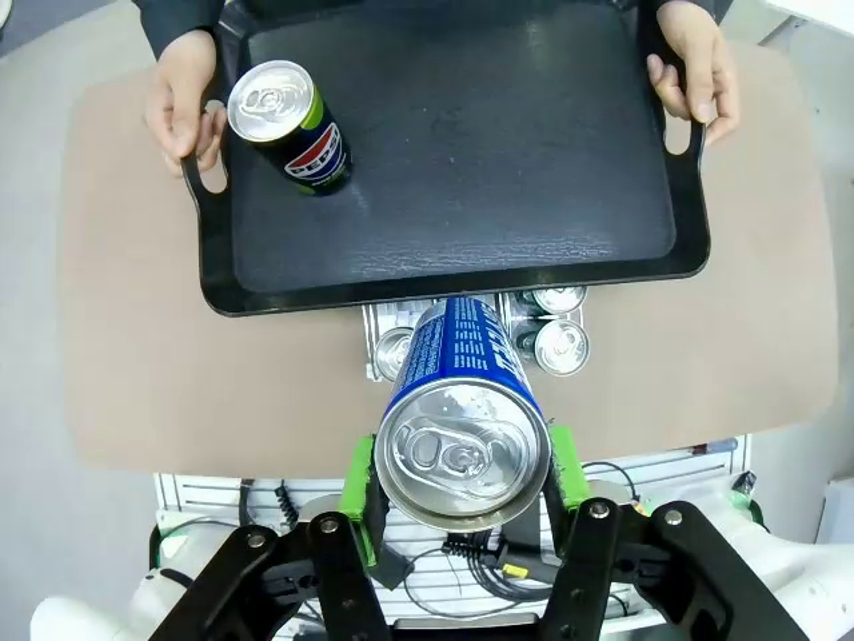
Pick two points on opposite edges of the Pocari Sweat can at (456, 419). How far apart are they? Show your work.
True size ~ 4.7 cm
Opposite edges: (374, 455), (530, 388)
Size in the image = sqrt((530 - 374)**2 + (455 - 388)**2) = 170 px
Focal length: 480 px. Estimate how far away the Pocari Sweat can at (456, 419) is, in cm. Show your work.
Distance from the camera = focal length * true size / size in the image = 480 * 4.7 / 170 = 13.3 cm
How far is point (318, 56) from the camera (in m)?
0.354
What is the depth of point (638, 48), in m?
0.343
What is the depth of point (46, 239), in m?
1.458
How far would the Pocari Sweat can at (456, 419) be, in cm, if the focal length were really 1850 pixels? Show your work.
Distance from the camera = focal length * true size / size in the image = 1850 * 4.7 / 170 = 51.1 cm
